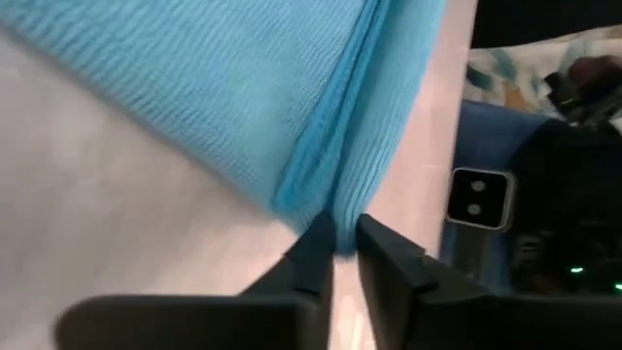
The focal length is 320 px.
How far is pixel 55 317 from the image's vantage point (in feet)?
0.271

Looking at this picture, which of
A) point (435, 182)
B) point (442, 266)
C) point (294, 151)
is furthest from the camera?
point (435, 182)

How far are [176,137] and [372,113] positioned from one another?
0.241ft

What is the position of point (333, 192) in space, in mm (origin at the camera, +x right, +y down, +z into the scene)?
(7, 5, 115)

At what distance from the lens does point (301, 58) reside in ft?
0.404

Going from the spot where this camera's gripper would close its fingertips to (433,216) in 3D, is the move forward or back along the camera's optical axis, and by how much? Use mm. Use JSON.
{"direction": "forward", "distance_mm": 134}

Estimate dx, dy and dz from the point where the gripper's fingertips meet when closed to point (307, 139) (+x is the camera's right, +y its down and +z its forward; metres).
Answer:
(-0.013, -0.035, 0.017)

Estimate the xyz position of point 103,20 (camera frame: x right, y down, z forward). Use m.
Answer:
(-0.053, -0.040, 0.079)

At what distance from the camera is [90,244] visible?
87mm

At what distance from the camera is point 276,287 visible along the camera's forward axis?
6.0 centimetres

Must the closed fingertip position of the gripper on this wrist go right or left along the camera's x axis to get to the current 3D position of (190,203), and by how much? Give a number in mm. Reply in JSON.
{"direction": "left", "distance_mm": 52}

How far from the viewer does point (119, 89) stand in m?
0.082

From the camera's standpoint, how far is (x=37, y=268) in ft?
0.259

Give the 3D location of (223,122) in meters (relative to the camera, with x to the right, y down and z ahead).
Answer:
(-0.030, -0.018, 0.103)

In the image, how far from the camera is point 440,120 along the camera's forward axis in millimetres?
236

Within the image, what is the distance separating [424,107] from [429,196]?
0.066 m

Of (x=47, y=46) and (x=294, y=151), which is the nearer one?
(x=47, y=46)

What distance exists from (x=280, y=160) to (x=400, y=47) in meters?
0.075

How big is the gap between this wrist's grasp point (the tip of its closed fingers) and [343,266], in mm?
67

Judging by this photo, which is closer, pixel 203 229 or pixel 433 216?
pixel 203 229

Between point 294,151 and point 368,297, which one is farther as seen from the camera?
point 294,151

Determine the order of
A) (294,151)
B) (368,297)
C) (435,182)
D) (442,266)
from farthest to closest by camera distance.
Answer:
(435,182) → (294,151) → (368,297) → (442,266)

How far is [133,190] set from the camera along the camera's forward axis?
9.3 centimetres

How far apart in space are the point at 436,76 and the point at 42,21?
0.218 meters

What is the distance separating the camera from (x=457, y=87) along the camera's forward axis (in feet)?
0.827

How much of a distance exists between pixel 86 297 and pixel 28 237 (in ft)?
0.074

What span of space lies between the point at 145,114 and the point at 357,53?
91 mm
